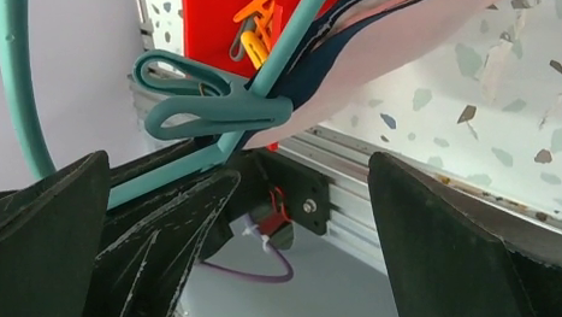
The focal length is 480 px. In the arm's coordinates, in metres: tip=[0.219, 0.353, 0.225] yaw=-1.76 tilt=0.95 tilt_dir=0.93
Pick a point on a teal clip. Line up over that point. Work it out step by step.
Teal clip: pixel (199, 106)
Going straight down, the gripper lands at: (535, 23)
Gap right in the picture ≈ -0.017 m
Gap up in the picture ≈ 0.014 m, after correcting for the viewing angle (in raw pixels, the point is below the landing spot)
Picture right, in the arm's axes = (cos(yaw), sin(yaw)) = (cos(-1.76), sin(-1.76)) = (-0.188, -0.982)
Picture up, in the arm's axes = (-sin(yaw), cos(yaw)) = (0.982, -0.188)
Move = gap right × picture right + gap up × picture up = -0.017 × (-0.188, -0.982) + 0.014 × (0.982, -0.188) = (0.017, 0.014) m
Target = tip + move = (0.219, 0.353) + (0.017, 0.014) = (0.236, 0.367) m
Distance to move = √(0.017² + 0.014²) = 0.022 m
Lined up before the move (within 0.02 m)? 0.022 ≥ 0.02, so no
